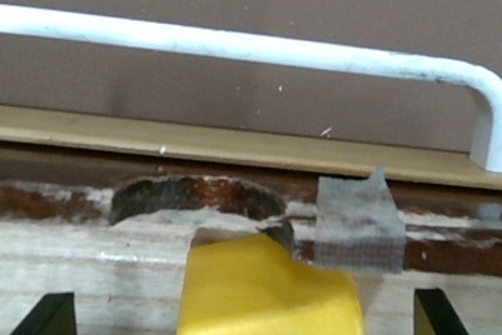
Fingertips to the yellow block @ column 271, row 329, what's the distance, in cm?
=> 2.0cm.
